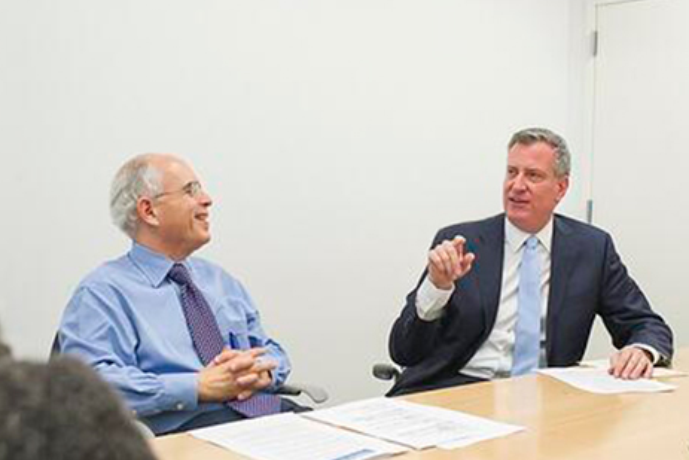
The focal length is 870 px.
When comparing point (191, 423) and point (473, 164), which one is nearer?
point (191, 423)

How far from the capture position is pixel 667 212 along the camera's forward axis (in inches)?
166

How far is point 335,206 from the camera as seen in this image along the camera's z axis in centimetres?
348

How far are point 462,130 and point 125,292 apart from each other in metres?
2.10

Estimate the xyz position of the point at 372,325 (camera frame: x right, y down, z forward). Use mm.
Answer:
(120, 403, 3682)

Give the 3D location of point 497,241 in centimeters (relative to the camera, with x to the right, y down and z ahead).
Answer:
(50, 4, 286)

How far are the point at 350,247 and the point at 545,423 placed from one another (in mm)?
1806

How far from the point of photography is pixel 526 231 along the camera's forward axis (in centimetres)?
288

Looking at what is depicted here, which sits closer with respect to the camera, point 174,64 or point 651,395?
point 651,395

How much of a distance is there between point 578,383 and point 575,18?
110 inches

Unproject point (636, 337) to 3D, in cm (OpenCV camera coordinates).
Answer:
(90, 33, 268)

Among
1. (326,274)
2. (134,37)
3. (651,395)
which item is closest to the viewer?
(651,395)

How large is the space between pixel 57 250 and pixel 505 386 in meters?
1.43

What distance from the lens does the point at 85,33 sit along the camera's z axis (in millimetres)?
2739

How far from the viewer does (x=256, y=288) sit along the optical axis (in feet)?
10.6

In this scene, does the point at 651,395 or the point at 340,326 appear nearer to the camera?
the point at 651,395

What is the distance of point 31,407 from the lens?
51 centimetres

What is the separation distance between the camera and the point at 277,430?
1722mm

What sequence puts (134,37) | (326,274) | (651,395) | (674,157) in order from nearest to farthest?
(651,395)
(134,37)
(326,274)
(674,157)

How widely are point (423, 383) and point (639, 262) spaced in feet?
6.71

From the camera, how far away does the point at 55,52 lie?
2.67 m

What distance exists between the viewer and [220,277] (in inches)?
105

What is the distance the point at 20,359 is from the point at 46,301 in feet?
7.42
